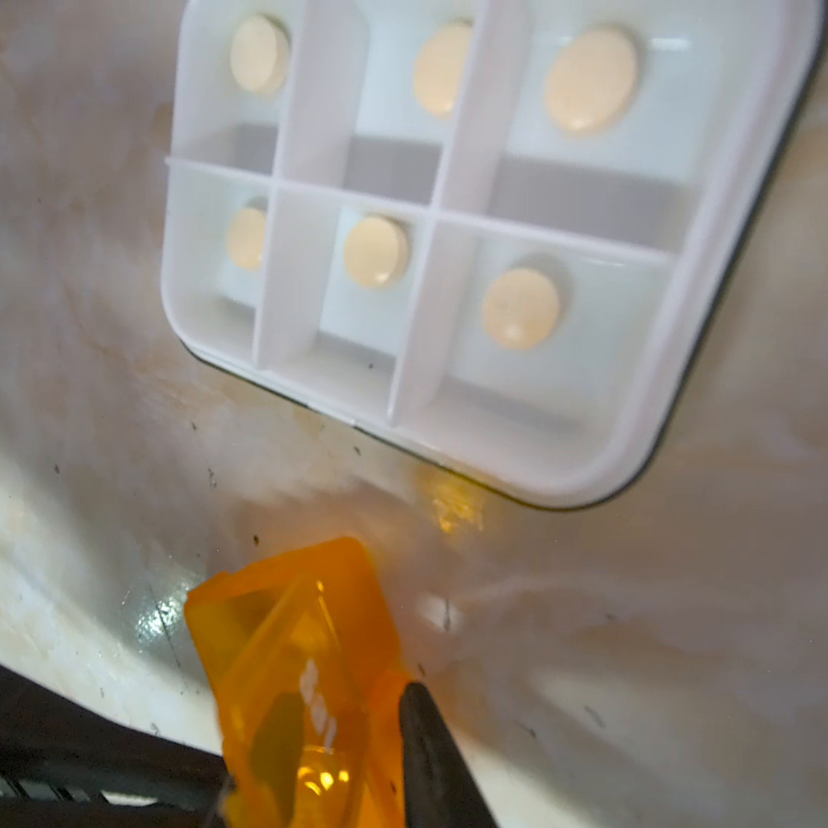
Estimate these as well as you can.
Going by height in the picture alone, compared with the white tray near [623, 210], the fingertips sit lower.
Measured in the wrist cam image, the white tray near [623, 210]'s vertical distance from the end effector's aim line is 0.08 meters up.
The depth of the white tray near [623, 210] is 0.07 meters.
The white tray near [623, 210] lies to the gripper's right.
